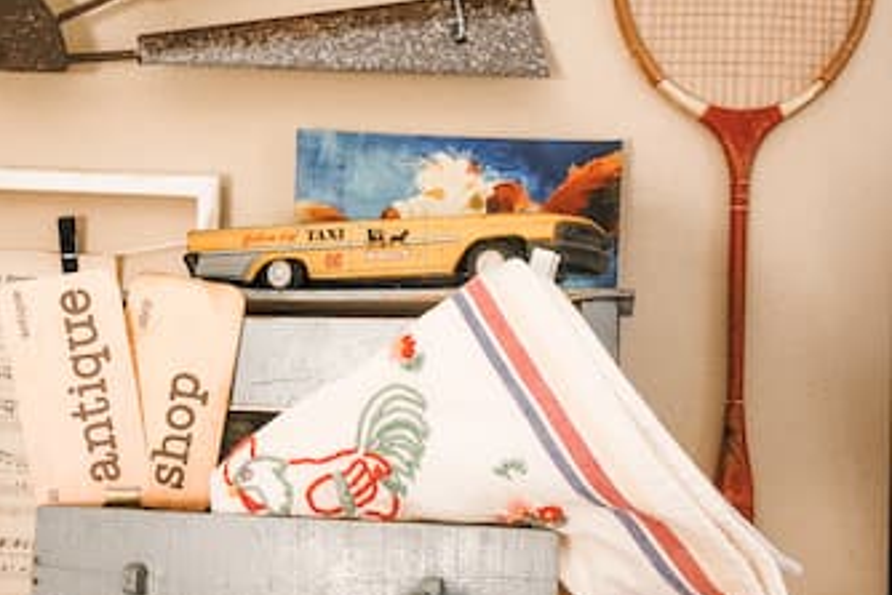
The depth of the folded linen towel at [516, 454] is 1.1m.
The depth of the wooden tennis racket at [743, 17] is 1.5m.
